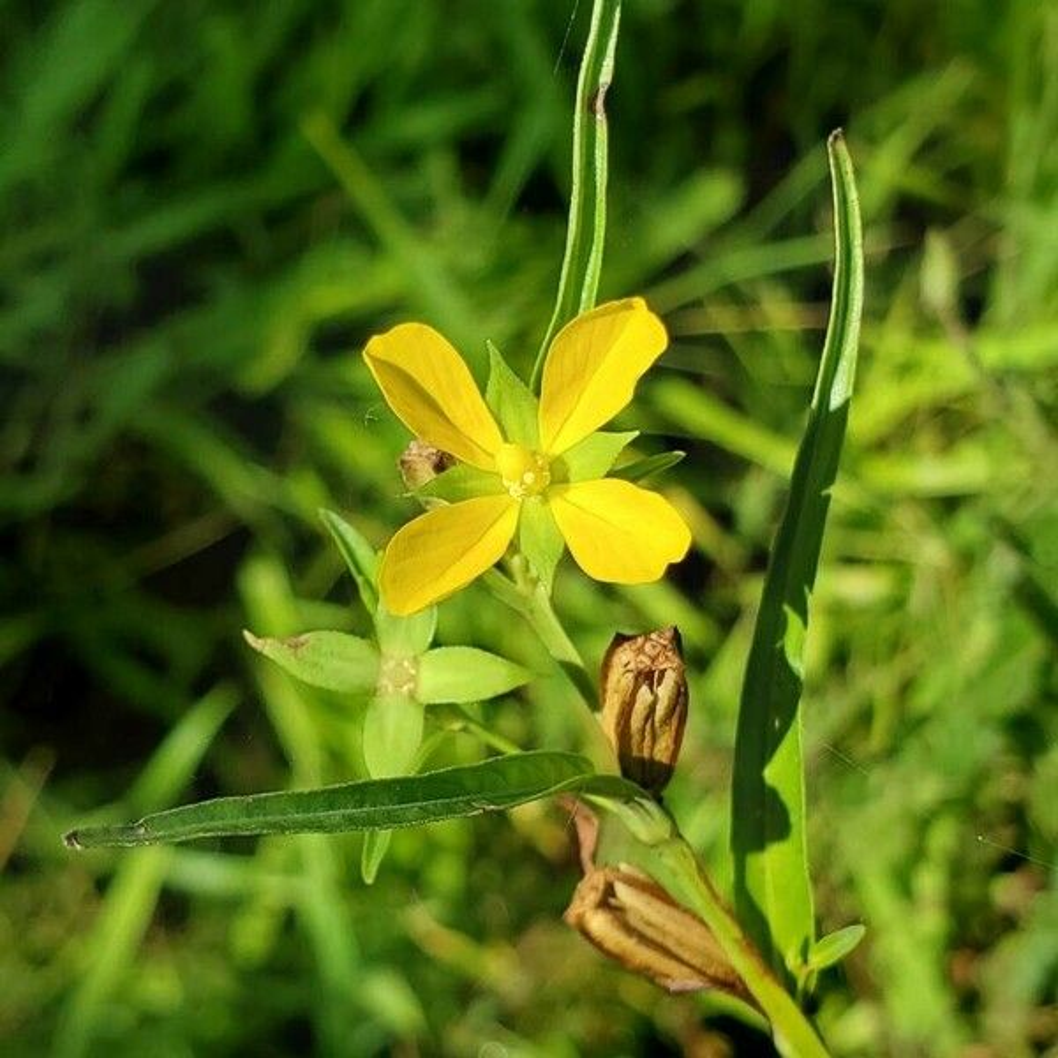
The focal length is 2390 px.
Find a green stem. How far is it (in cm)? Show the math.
Pixel: (734, 944)
Endpoints: (658, 845), (817, 1057)
Apparent size = √((817 - 658)² + (1057 - 845)²) = 265 px
True size ≈ 1.8 cm
Distance from the camera = focal length × true size / apparent size = 2390 × 1.8 / 265 = 16.2 cm
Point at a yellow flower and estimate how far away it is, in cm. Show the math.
Pixel: (519, 468)
Endpoints: (388, 545), (667, 341)
Apparent size = √((667 - 388)² + (545 - 341)²) = 346 px
True size ≈ 2.2 cm
Distance from the camera = focal length × true size / apparent size = 2390 × 2.2 / 346 = 15.2 cm
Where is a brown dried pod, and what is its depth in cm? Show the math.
Pixel: (649, 933)
Endpoints: (579, 886), (752, 1000)
Apparent size = √((752 - 579)² + (1000 - 886)²) = 207 px
True size ≈ 1.4 cm
Distance from the camera = focal length × true size / apparent size = 2390 × 1.4 / 207 = 16.2 cm
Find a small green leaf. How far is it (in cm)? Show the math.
Pixel: (365, 804)
Endpoints: (69, 841), (625, 783)
Apparent size = √((625 - 69)² + (841 - 783)²) = 559 px
True size ≈ 3.4 cm
Distance from the camera = focal length × true size / apparent size = 2390 × 3.4 / 559 = 14.5 cm
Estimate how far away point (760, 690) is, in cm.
16.5
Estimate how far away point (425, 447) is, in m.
0.157
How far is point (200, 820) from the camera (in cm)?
14.2
